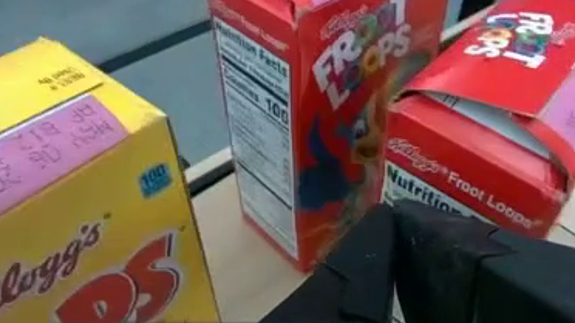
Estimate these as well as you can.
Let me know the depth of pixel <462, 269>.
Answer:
approximately 6.5cm
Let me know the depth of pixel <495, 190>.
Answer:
approximately 9.7cm
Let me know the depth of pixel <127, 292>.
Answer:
approximately 11.7cm
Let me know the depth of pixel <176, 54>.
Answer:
approximately 181.2cm
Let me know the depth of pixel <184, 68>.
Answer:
approximately 175.6cm
